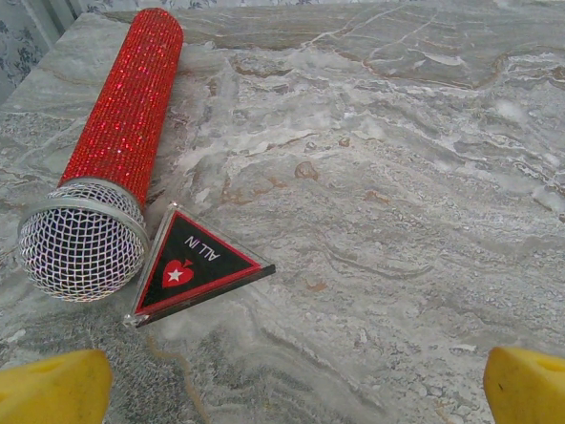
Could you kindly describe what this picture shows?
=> A glittery red microphone with a silver mesh head lies beside a triangular "ALL IN" piece on a grey marbled surface, with yellow gripper tips at the lower corners.
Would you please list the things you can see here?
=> I can see a sparkly red microphone, a black and red triangular piece marked "ALL IN", and two yellow gripper tips.
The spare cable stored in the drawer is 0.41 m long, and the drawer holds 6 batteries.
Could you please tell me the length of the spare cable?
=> It is 0.41 m.
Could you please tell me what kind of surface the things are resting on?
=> They are resting on a grey, marble-patterned surface.
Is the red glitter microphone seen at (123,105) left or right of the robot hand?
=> Left
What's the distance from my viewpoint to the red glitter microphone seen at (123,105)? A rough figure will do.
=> 8in
